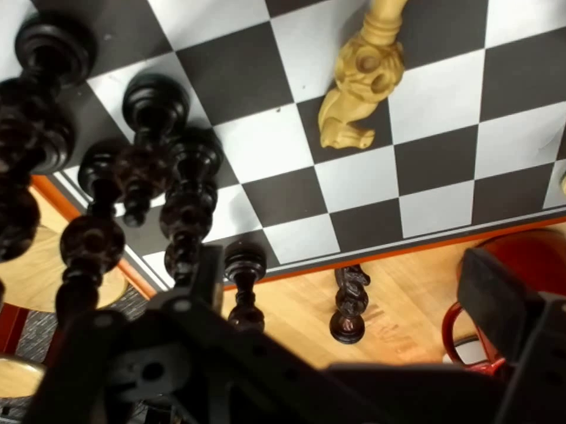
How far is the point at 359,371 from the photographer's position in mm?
92

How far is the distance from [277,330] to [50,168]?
269mm

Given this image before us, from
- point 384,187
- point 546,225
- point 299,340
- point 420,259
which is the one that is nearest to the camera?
point 384,187

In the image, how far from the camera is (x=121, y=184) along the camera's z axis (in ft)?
0.486

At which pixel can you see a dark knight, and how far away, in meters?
[351, 301], 0.327 meters

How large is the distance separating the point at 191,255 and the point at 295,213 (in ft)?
0.298

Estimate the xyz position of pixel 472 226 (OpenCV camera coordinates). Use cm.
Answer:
(11.4, 0.9, 26.7)

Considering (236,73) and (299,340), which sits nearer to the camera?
(236,73)

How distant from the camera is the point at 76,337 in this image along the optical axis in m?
0.096

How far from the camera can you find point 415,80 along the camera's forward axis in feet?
0.610

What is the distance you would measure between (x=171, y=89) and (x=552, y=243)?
0.267m

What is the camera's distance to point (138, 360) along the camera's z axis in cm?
10.7

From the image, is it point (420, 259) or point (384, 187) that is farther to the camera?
point (420, 259)

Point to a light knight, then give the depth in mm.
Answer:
(365,77), 154 mm

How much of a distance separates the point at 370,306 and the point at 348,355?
3.98 inches

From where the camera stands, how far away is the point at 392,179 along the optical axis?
9.06 inches

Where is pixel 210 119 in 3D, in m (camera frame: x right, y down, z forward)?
(-0.032, -0.041, 0.190)

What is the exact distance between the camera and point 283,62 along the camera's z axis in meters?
0.173

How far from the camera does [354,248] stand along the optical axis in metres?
0.273
